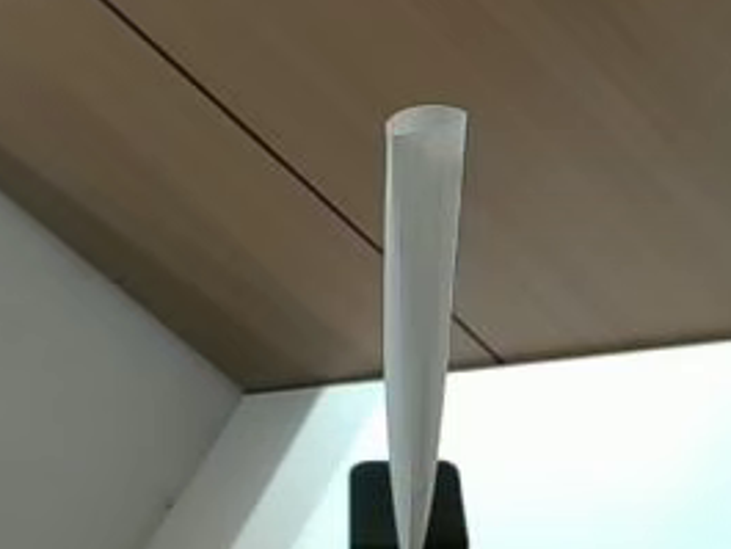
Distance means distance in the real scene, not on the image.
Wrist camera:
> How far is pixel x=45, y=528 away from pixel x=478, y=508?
16.7 inches.
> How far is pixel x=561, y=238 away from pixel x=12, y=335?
20.0 inches.
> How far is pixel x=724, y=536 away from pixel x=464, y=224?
8.2 inches.
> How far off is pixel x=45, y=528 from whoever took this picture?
34.6 inches.
